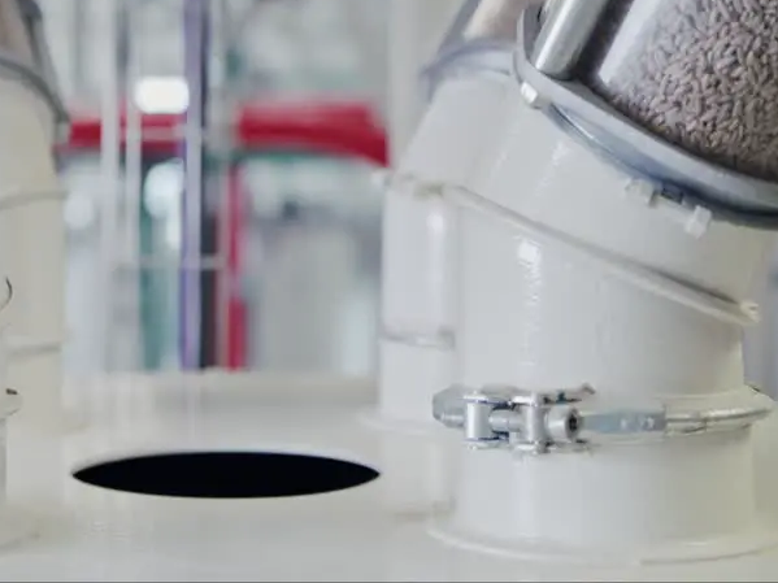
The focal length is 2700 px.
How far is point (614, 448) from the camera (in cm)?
141.5
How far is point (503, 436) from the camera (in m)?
1.43
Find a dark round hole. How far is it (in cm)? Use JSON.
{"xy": [226, 474], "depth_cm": 179.1}
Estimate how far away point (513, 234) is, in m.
1.45
